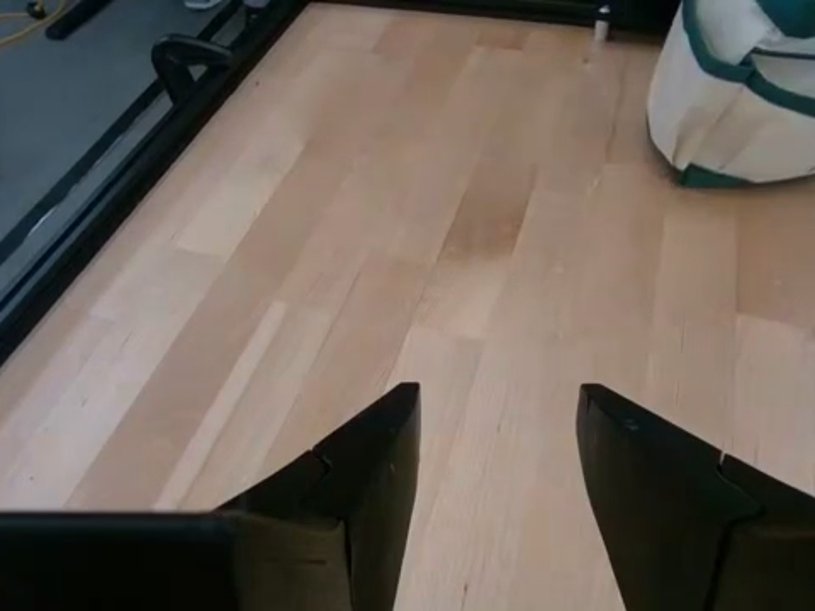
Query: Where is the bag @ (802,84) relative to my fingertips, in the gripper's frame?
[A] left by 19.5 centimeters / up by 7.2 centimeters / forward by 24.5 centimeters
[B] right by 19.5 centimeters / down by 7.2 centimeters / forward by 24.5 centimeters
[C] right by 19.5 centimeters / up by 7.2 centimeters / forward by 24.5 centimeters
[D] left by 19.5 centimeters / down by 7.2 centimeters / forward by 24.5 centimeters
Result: [C] right by 19.5 centimeters / up by 7.2 centimeters / forward by 24.5 centimeters
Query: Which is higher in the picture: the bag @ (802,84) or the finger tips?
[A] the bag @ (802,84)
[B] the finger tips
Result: [A] the bag @ (802,84)
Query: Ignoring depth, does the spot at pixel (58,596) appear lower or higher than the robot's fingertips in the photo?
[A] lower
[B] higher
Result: [A] lower
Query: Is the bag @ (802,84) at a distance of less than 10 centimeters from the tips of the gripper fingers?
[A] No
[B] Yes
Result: [A] No
